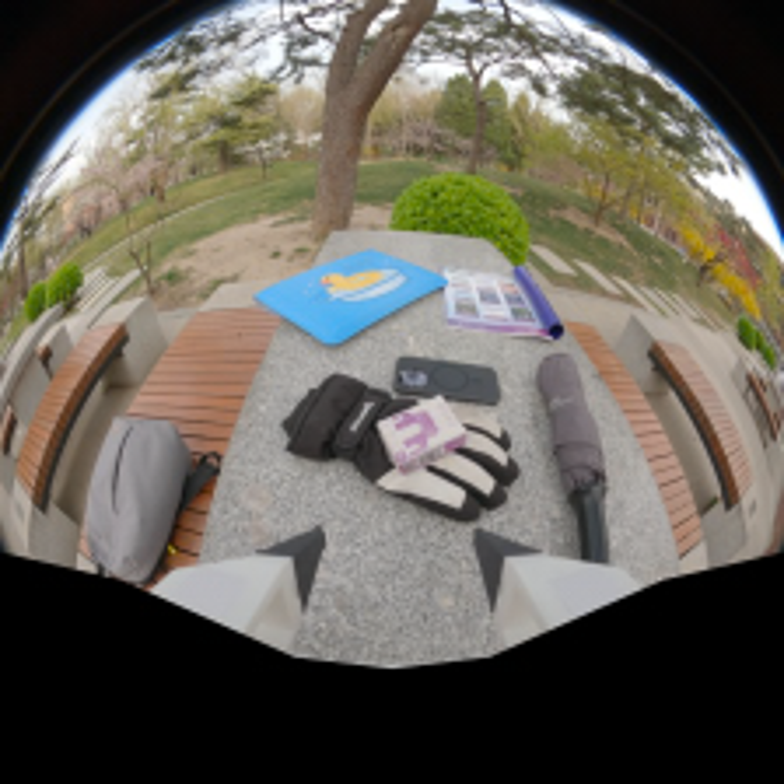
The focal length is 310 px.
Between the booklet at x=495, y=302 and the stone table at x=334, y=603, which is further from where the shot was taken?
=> The booklet.
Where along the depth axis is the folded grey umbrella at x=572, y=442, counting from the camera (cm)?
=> 29.9 centimeters.
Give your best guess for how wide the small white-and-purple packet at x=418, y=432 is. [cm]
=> 7.3 centimeters.
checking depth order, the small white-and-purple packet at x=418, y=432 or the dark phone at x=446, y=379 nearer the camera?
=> The small white-and-purple packet.
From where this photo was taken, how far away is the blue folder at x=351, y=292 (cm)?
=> 55.0 centimeters.
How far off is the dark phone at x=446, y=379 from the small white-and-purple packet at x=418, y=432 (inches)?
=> 5.7 inches.
